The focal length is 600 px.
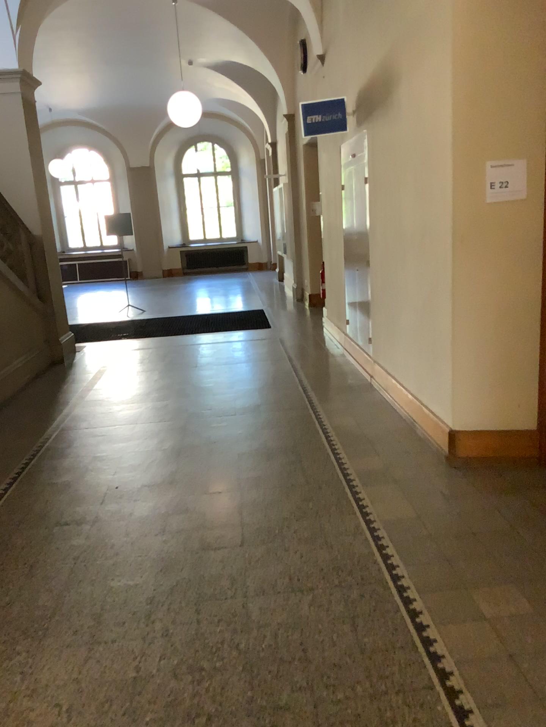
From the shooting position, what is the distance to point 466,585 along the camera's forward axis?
248 centimetres

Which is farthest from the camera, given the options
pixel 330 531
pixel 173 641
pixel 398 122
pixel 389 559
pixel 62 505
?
pixel 398 122

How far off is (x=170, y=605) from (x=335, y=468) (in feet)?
4.94

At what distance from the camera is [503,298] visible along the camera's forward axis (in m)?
3.43

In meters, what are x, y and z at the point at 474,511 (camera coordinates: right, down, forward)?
(1.04, 0.80, 3.07)

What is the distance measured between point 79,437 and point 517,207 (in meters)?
3.38

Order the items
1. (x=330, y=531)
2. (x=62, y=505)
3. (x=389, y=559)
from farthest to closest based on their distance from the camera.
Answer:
1. (x=62, y=505)
2. (x=330, y=531)
3. (x=389, y=559)

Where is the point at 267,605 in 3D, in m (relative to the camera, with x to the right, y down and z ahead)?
(-0.02, 1.02, 2.44)

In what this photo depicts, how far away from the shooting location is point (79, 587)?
2646 mm

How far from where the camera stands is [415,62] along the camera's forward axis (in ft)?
12.0

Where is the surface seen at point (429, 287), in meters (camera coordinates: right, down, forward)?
(1.00, -0.43, 3.79)

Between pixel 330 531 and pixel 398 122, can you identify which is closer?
pixel 330 531

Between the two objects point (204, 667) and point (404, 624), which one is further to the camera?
point (404, 624)

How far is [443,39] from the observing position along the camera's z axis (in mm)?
3182

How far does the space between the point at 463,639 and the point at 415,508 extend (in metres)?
1.00

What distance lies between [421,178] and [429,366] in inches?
47.3

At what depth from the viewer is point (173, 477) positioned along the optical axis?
12.2 ft

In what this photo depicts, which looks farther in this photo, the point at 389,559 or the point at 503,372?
the point at 503,372

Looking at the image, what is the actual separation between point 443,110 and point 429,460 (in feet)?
6.70

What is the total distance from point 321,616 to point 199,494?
130 centimetres

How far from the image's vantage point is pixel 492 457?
143 inches

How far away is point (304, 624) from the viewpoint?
2307mm

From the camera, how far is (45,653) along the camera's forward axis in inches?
88.7
